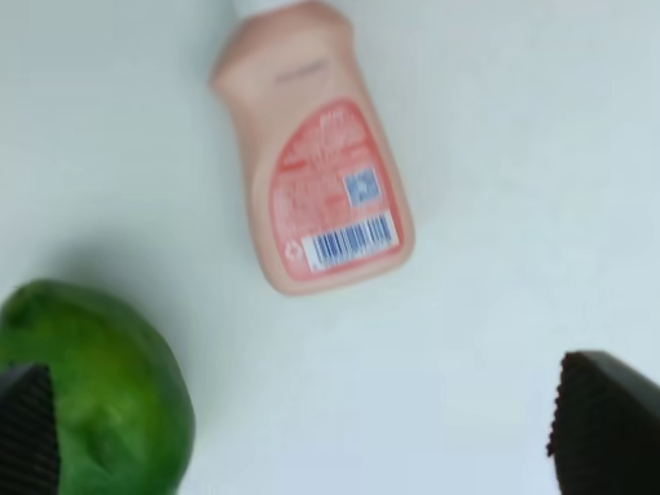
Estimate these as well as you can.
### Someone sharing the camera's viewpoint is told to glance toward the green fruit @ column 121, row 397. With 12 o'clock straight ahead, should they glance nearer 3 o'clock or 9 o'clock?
9 o'clock

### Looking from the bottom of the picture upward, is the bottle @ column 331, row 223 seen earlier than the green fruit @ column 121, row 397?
no

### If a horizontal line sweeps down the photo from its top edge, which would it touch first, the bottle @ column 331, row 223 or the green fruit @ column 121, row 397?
the bottle

